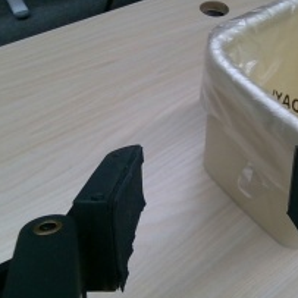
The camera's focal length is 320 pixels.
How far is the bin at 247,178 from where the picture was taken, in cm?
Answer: ~23.2cm
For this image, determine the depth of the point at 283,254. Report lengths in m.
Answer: ~0.280m
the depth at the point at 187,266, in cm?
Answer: ~28.1cm
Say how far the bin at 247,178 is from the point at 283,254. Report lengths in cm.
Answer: ~10.4cm
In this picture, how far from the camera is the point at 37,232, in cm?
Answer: ~7.1cm
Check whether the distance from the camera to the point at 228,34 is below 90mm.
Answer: no
